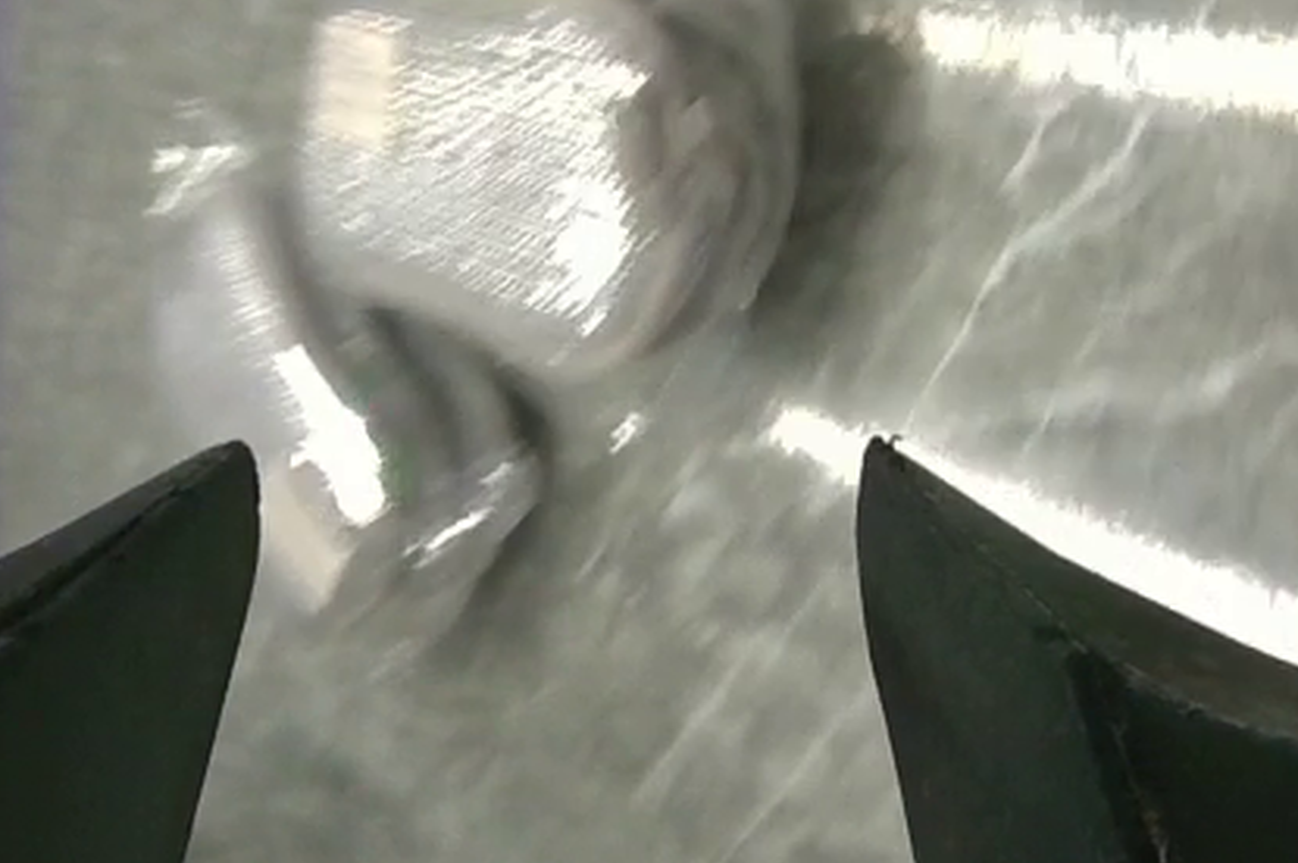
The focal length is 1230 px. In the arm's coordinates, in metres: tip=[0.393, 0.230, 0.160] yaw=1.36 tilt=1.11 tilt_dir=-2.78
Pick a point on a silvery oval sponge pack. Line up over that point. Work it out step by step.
Silvery oval sponge pack: at (552, 154)
Going straight down, the gripper lands at: (1093, 409)
Gap right in the picture ≈ -0.094 m
Gap up in the picture ≈ 0.053 m
Picture right, in the arm's axes = (cos(yaw), sin(yaw)) = (cos(1.36), sin(1.36)) = (0.209, 0.978)
Picture up, in the arm's axes = (-sin(yaw), cos(yaw)) = (-0.978, 0.209)
Move = gap right × picture right + gap up × picture up = -0.094 × (0.209, 0.978) + 0.053 × (-0.978, 0.209) = (-0.071, -0.081) m
Goal = tip + move = (0.393, 0.230) + (-0.071, -0.081) = (0.322, 0.149) m
Length of the move = √((-0.071)² + (-0.081)²) = 0.108 m
Lined up to begin with (within 0.02 m)? 0.108 ≥ 0.02, so no
